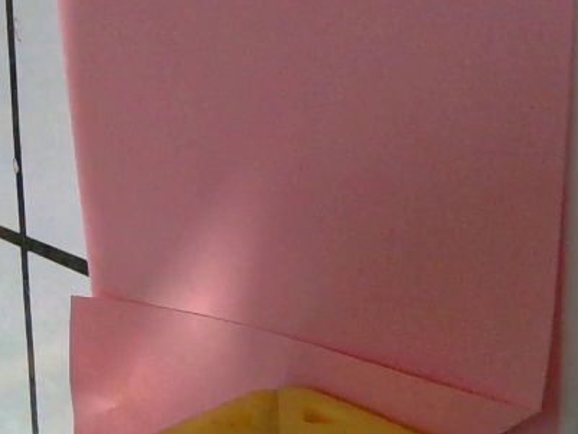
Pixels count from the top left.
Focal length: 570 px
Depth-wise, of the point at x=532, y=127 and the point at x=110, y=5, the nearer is the point at x=532, y=127.
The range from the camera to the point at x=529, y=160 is 0.07 m.
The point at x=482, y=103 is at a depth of 0.07 m.
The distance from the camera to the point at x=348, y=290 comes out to 0.08 m.
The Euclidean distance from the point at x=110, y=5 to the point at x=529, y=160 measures 0.09 m.
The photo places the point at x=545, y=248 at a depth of 0.07 m.
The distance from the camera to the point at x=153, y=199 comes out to 0.11 m.
